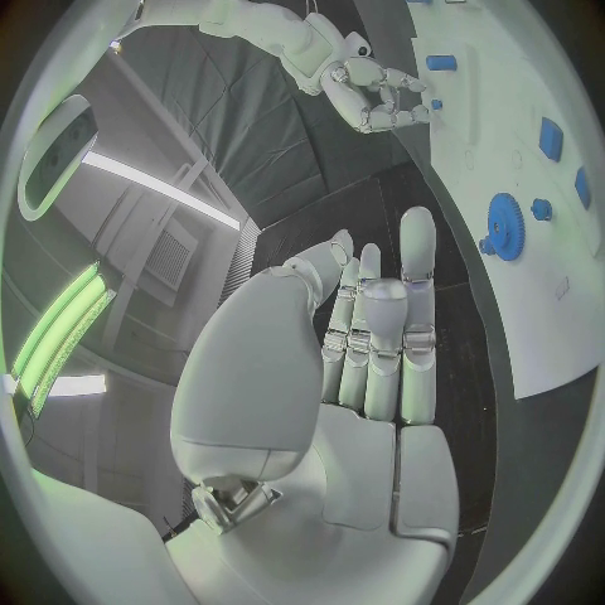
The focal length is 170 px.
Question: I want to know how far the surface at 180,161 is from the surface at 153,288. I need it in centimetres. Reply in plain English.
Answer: From the surface at 180,161 to the surface at 153,288 it is 139 centimetres.

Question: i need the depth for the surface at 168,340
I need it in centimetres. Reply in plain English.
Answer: Relative to the camera, the surface at 168,340 sits at a depth of 126 centimetres.

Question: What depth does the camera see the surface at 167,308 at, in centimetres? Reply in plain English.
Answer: Along the camera's viewing axis, the surface at 167,308 is 134 centimetres out.

